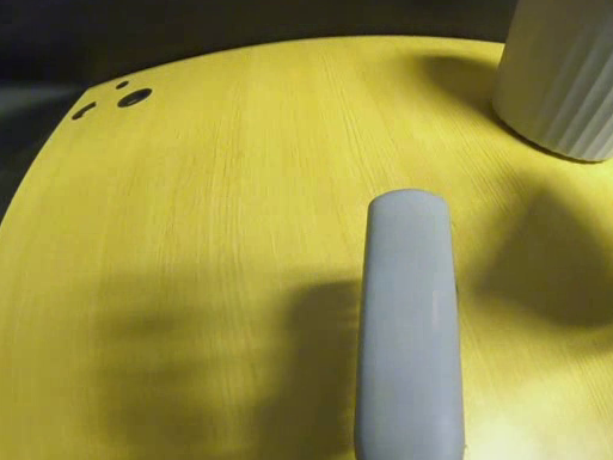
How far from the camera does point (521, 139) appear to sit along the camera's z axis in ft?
1.353

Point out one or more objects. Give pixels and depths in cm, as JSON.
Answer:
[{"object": "grey broom", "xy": [406, 349], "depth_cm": 11.0}, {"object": "bin", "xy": [593, 62], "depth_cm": 26.5}, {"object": "yellow desktop", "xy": [187, 265], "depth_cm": 31.3}]

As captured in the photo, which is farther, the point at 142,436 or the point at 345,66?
the point at 345,66

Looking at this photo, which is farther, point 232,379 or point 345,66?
point 345,66

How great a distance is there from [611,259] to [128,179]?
0.513 meters

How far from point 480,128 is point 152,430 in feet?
1.581

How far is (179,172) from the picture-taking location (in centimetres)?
38.9

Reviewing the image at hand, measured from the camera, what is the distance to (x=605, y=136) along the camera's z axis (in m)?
0.338

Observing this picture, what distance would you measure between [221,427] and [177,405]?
0.038 m

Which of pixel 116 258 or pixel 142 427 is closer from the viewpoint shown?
pixel 142 427

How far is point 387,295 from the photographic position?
0.125 meters

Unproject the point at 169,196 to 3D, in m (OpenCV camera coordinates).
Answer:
(-0.139, -0.043, 0.368)

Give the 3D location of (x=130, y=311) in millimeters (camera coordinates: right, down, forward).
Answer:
(-150, 66, 291)

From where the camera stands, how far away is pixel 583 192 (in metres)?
0.347

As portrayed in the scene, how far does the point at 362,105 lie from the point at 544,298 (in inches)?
12.87

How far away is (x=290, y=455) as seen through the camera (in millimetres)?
206

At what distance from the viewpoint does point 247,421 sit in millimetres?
225

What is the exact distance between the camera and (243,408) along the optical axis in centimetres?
23.1
